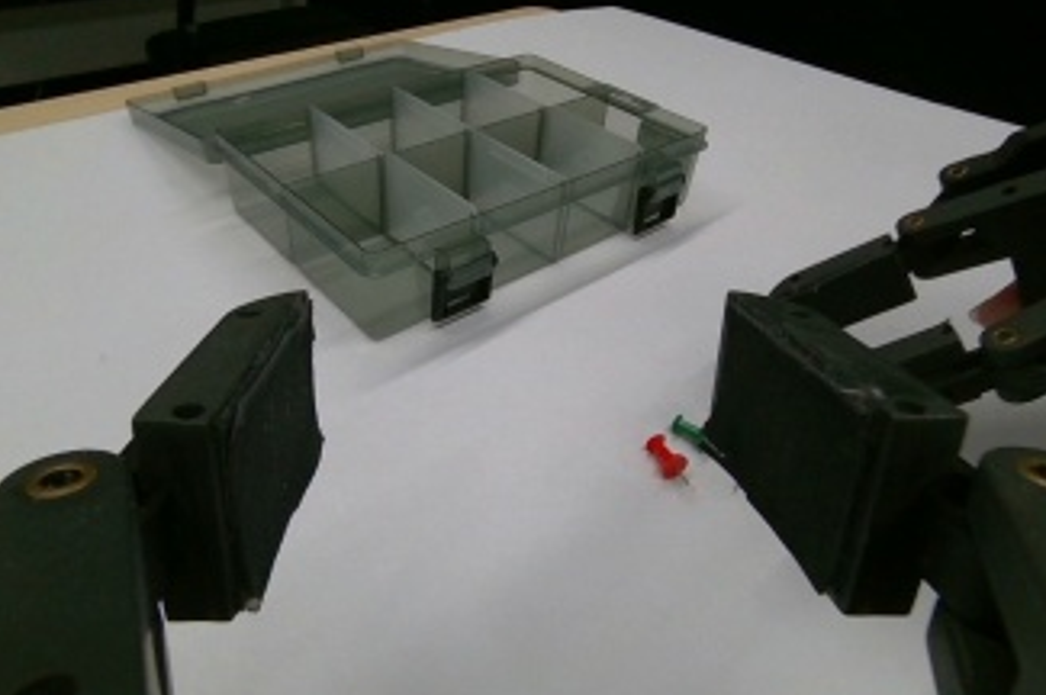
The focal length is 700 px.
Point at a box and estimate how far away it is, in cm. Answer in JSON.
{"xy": [471, 149], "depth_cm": 32.4}
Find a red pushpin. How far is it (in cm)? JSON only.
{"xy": [671, 461], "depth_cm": 22.0}
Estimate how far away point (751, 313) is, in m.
0.098
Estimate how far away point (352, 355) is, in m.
0.262
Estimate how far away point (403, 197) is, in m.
0.298
